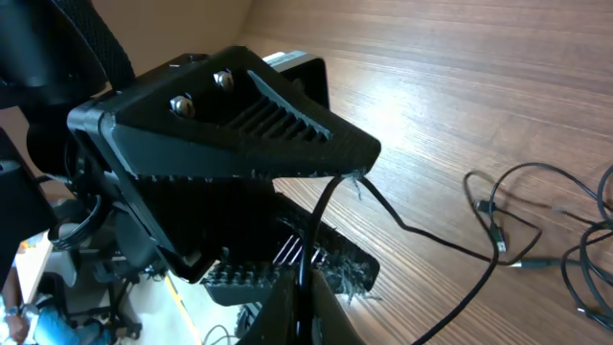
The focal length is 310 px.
Operator: Next: the spot at 537,293 or the spot at 294,129, which is closer to the camera?
Robot: The spot at 294,129
Operator: Next: the spot at 171,51 or the spot at 557,44, which is closer to the camera?
Robot: The spot at 557,44
Operator: Next: the spot at 127,181 or the spot at 87,212, which is closer to the camera?
Robot: The spot at 127,181
Operator: Please give distance of the spot at 557,44 from the spot at 537,293. I need it in cm.
Robot: About 30.0cm
Operator: Distance between the spot at 294,129 and the spot at 171,51 please
I need it in cm.
Robot: About 70.9cm
Operator: Give me the direct distance from the spot at 449,211 to the spot at 127,181. I need it in cm.
Robot: About 40.8cm
Operator: At what distance from the camera does the spot at 449,211 appear, in cm?
Robot: About 41.9cm
